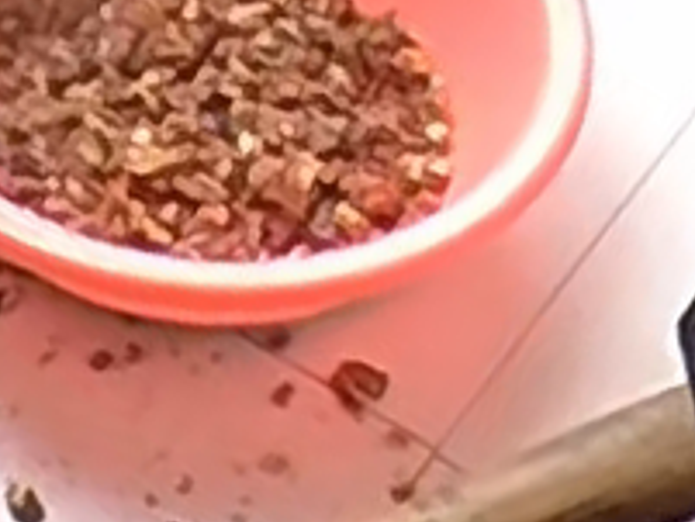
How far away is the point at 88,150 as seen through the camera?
0.951 meters

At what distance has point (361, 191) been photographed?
0.973m

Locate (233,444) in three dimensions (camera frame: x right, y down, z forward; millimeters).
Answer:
(-52, 83, 902)

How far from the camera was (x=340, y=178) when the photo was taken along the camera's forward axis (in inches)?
38.24

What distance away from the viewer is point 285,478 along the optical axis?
0.894 metres

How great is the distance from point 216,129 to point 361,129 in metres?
0.079

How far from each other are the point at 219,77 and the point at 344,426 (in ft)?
0.656

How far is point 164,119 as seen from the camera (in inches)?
38.07

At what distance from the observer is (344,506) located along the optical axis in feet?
2.908

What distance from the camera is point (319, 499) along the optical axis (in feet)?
2.909

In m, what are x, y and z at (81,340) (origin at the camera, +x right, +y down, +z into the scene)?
(-0.124, 0.037, 0.930)

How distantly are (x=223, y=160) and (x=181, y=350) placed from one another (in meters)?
0.094

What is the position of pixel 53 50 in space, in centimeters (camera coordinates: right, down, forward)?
(-14.8, -10.6, 99.9)

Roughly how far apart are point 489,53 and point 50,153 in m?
0.222

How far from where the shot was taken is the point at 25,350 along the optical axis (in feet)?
3.028

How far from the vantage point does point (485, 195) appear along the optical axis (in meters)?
0.903
